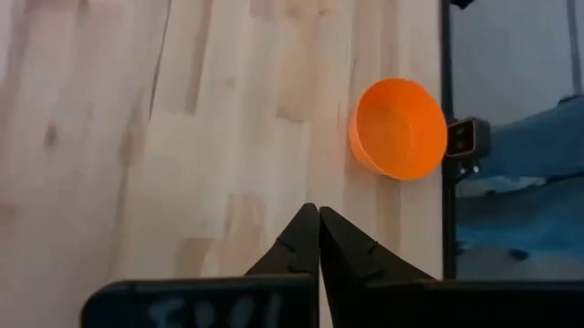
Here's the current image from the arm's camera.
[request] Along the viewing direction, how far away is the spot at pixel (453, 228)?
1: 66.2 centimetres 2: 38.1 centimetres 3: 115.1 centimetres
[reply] 2
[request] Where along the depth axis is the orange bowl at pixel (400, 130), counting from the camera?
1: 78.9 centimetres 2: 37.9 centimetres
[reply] 2
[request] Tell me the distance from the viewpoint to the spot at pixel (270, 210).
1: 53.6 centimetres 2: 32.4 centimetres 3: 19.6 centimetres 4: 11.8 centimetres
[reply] 2
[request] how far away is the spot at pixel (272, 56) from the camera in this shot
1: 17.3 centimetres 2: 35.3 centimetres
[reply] 2
